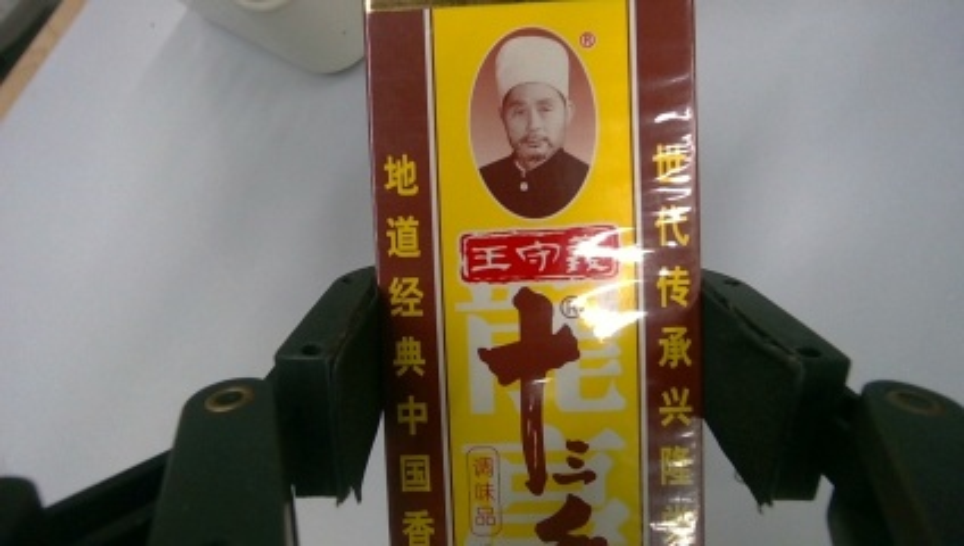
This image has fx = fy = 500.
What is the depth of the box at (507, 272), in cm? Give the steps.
True size ≈ 5.1 cm
Endpoints: (378, 276), (698, 267)
Size in the image = √((698 − 378)² + (276 − 267)²) = 320 px
Distance from the camera = focal length × true size ÷ size in the image = 500 × 5.1 ÷ 320 = 8.0 cm
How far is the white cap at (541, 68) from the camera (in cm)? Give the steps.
True size ≈ 1.1 cm
Endpoints: (496, 68), (567, 68)
Size in the image = 567 − 496 = 71 px
Distance from the camera = focal length × true size ÷ size in the image = 500 × 1.1 ÷ 71 = 7.7 cm
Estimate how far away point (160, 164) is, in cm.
23.7
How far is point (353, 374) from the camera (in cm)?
6.8
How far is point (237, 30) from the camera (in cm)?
21.7
